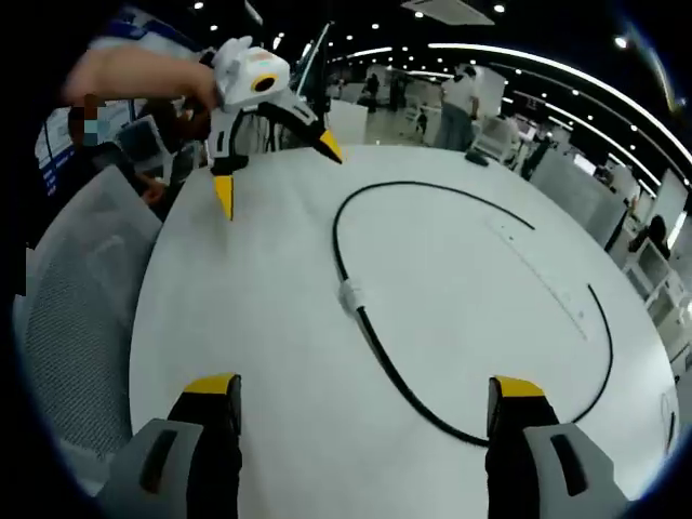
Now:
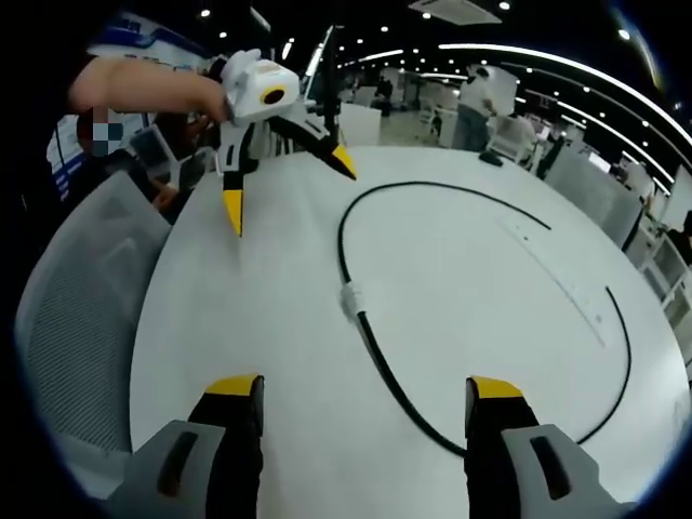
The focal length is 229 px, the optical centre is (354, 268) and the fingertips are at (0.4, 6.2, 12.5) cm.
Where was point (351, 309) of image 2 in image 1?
[350, 304]
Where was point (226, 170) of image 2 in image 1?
[217, 156]
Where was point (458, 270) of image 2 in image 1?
[449, 268]
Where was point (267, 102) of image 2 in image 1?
[258, 89]
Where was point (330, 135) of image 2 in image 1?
[318, 121]
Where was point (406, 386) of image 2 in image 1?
[408, 380]
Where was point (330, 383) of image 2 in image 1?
[333, 378]
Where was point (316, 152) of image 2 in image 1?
[304, 138]
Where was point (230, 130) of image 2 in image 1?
[220, 116]
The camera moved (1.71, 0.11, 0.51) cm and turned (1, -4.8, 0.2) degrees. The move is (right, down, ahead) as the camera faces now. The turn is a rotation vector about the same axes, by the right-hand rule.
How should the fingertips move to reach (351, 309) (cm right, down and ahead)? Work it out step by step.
Same point in image 1: (350, 304)
Lens distortion: small
Corrected for the turn = (350, 304) rotated by (-1, 4.8, -0.2) degrees = (369, 308)
Parallax in x = 369 - 351 = 18 px
Pixels from centre = 369 - 354 = 15 px
Depth = (focal length · move right - pixels from centre · move ahead) / parallax = (229 · 1.71 - 15 · 0.51) / 18 = (391.59 - 7.65) / 18 = 383.94 / 18 = 21.3 cm
Right of the camera = (x - centre x) · depth / focal length = (351 - 354) · 21.3 / 229 = -0.3 cm
Down from the camera = (y - centre y) · depth / focal length = (309 - 268) · 21.3 / 229 = 3.8 cm
From the fingertips = (right, down, depth) - fingertips = (-0.3, 3.8, 21.3) - (0.4, 6.2, 12.5) = (-0.7, -2.4, 8.8) cm
Between the fingers? no
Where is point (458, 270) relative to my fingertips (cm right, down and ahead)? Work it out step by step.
Same point in image 1: (449, 268)
Lens distortion: too large to triangulate
Estimated depth ≈ 25.9 cm
Right of the camera ≈ 12.7 cm
Down from the camera ≈ 0.3 cm
From the fingertips = (right, down, depth) - fingertips = (12.7, 0.3, 25.9) - (0.4, 6.2, 12.5) = (12.3, -5.9, 13.4) cm
Between the fingers? no
